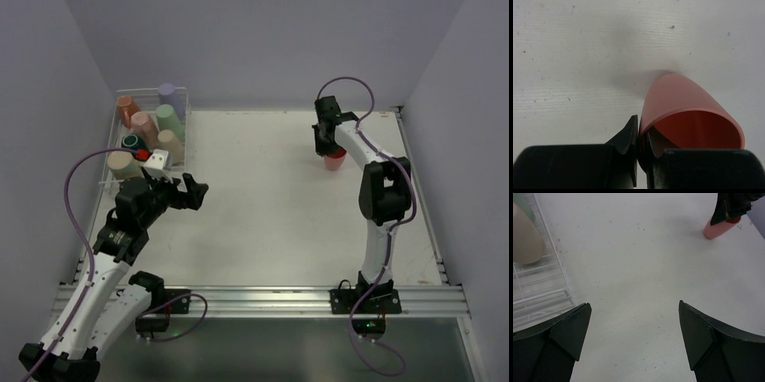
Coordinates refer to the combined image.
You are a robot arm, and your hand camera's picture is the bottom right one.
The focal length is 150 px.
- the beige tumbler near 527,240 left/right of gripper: left
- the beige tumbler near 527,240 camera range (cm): 27.5
